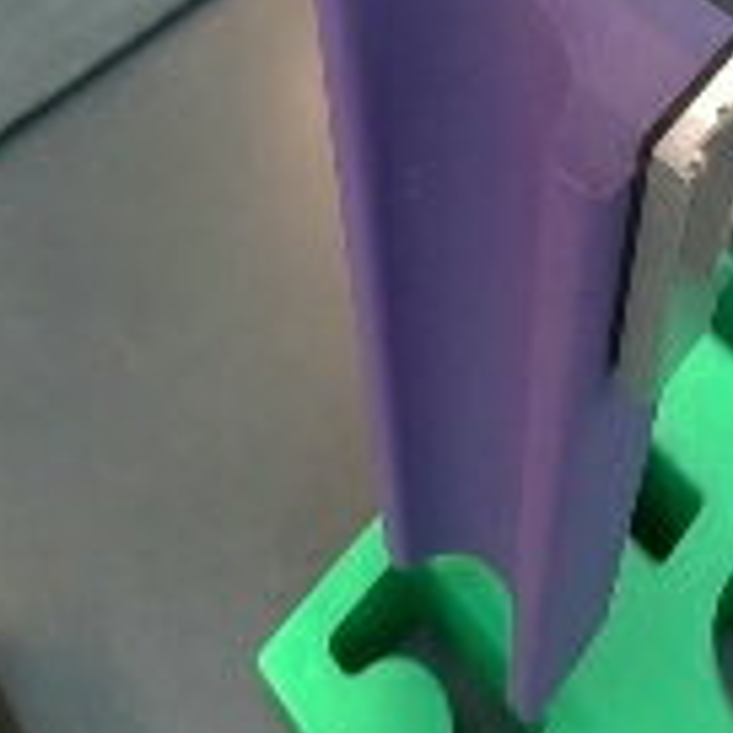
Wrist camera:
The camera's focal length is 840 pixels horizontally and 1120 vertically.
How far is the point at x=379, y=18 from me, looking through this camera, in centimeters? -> 13.1 cm
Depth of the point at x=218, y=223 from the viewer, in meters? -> 0.404 m
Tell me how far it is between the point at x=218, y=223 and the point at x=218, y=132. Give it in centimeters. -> 4.5 cm
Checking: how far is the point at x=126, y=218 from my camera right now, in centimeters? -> 41.1 cm
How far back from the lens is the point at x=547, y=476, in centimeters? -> 13.9 cm
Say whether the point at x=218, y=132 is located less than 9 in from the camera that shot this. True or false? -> false
